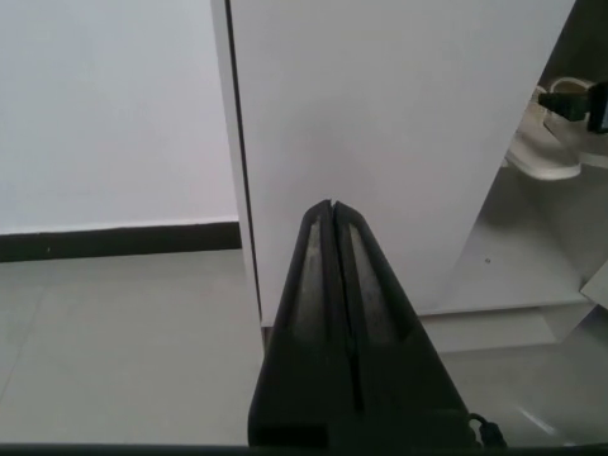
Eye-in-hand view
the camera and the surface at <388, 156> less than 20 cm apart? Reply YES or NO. NO
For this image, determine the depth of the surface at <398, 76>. Its depth is about 34.5 cm.
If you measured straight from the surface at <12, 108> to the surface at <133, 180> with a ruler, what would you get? Close to 20.6 cm.
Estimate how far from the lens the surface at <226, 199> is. Roughly 76.6 cm from the viewpoint.
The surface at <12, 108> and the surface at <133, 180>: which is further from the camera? The surface at <133, 180> is the more distant one.
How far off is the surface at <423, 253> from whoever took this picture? 51.6 cm, roughly.
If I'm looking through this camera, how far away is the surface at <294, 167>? Somewhere near 39.6 cm.
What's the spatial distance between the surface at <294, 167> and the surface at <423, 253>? About 21.9 cm apart.
